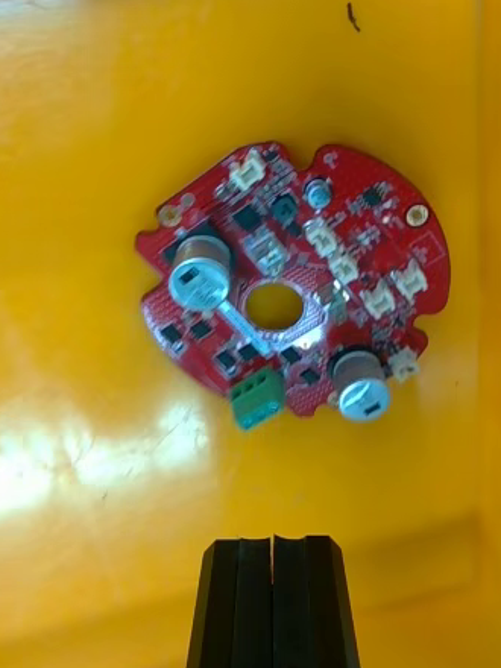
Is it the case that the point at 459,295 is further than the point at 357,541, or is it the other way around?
the point at 357,541

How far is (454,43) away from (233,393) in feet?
0.405

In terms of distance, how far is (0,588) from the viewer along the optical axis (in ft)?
0.761

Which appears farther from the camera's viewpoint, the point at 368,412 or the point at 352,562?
the point at 352,562

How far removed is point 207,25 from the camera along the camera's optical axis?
146 millimetres

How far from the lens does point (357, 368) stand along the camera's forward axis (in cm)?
18.5

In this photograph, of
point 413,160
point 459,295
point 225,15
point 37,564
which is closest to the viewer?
point 225,15

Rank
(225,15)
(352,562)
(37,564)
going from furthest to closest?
(352,562) > (37,564) > (225,15)

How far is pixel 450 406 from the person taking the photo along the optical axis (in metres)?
0.221

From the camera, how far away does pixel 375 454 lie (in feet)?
0.745

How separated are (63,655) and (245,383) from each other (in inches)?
5.86

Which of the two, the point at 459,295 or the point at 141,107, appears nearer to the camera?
the point at 141,107

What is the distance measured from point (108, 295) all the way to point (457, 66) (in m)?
0.121

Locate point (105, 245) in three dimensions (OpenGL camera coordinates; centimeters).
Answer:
(-4.2, 2.6, -17.2)

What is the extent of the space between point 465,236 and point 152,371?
0.359ft

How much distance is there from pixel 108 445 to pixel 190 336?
0.170ft

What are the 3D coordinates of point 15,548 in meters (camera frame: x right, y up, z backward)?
(-0.083, -0.076, -0.223)

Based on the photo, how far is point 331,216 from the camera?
0.163 metres

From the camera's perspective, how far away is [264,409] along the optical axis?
187 mm

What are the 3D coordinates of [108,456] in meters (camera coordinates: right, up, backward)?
(-0.048, -0.041, -0.209)

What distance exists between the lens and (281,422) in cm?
21.3

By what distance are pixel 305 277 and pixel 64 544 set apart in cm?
13.5

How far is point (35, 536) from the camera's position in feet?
0.728
